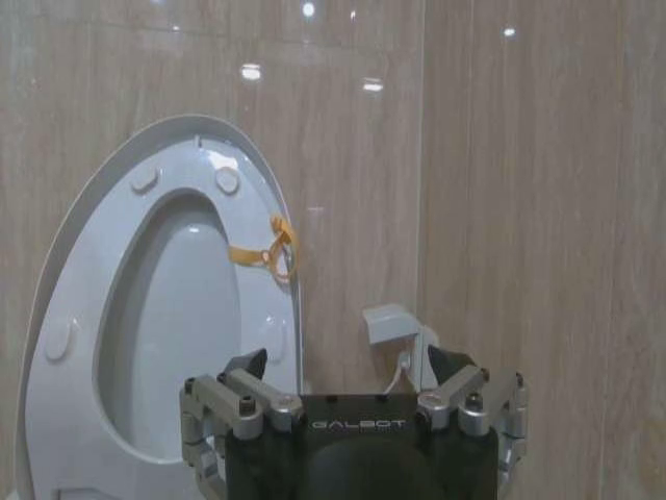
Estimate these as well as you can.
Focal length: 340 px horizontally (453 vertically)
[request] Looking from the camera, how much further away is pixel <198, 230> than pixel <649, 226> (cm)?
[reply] 23.8 centimetres.
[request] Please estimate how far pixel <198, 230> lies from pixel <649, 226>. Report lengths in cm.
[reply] 55.0 centimetres.
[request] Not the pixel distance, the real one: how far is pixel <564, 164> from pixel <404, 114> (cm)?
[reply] 48.8 centimetres.
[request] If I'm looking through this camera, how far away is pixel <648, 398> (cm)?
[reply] 29.1 centimetres.
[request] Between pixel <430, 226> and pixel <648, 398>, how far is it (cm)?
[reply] 50.5 centimetres.
